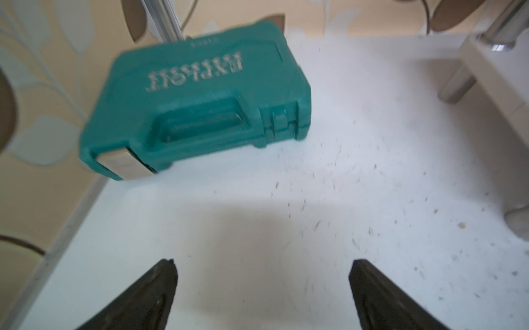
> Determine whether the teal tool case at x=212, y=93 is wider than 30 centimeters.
nope
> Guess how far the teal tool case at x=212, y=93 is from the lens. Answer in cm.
20.0 centimeters
